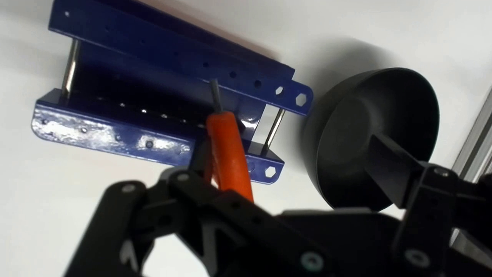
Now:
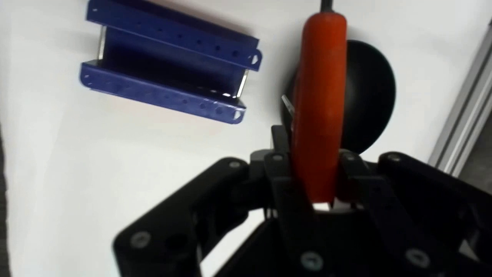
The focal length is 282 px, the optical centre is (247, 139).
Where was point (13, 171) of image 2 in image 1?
out of view
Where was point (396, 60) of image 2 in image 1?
hidden
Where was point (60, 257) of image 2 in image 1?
out of view
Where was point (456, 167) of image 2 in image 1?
hidden
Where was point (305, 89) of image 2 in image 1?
moved
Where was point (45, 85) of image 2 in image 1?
out of view
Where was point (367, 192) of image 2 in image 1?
on the gripper
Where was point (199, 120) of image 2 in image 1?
hidden
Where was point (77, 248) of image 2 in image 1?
out of view
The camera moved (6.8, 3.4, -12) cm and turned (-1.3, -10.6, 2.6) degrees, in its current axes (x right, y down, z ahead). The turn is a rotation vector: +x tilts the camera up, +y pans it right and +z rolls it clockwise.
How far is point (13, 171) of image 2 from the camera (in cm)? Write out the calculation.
Match in image 1: out of view, so can't triangulate
Estimated depth ≈ 41.9 cm
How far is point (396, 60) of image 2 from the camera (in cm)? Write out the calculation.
Match in image 1: hidden, so can't triangulate
Estimated depth ≈ 46.0 cm
